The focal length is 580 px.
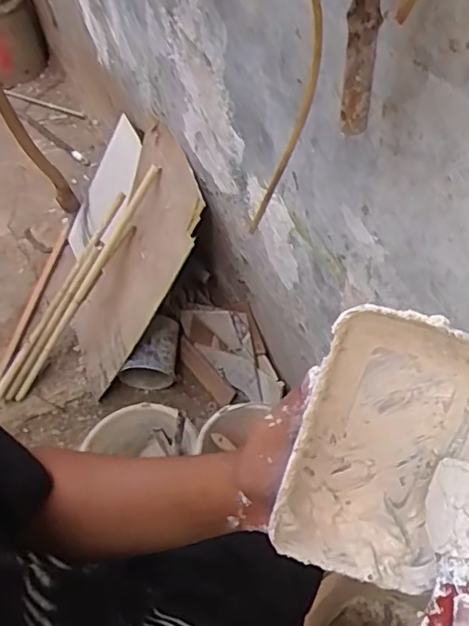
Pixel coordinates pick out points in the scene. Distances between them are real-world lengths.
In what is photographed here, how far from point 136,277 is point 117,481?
49.16 inches

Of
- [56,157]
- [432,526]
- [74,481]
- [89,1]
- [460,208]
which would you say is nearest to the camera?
[432,526]

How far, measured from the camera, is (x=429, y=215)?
2.046 ft

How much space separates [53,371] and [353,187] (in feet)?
4.42

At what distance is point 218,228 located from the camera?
1518 mm

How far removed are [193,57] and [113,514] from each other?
93.7cm

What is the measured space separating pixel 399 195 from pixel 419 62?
6.61 inches

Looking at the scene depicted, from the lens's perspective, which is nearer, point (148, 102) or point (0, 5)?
point (148, 102)

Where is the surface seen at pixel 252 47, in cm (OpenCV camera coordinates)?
(2.7, -38.7, 84.6)

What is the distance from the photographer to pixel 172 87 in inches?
51.73

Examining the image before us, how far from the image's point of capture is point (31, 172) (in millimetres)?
2423

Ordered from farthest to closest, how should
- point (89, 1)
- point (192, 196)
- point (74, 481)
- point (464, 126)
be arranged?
point (89, 1) > point (192, 196) > point (464, 126) > point (74, 481)

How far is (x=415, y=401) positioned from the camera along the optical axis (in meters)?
0.35

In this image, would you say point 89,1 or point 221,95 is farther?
point 89,1

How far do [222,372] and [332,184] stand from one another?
0.94m

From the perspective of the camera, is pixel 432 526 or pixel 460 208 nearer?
pixel 432 526

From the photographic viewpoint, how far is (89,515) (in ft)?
1.39

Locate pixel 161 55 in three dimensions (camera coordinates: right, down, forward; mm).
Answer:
(-161, -572, 1297)

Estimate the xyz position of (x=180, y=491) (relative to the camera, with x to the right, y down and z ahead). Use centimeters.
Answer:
(-3.8, 12.4, 40.2)

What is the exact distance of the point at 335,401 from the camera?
355 mm

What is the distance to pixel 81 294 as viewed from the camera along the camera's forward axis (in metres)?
1.66

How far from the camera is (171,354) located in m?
1.67

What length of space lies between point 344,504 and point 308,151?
0.58 m
